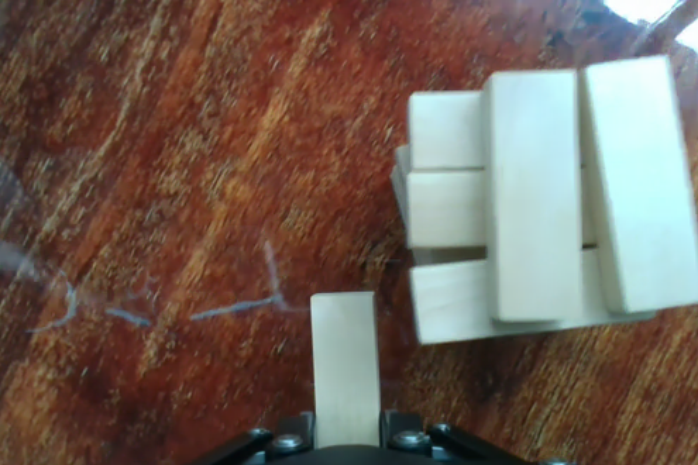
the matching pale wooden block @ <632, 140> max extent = 74 millimeters
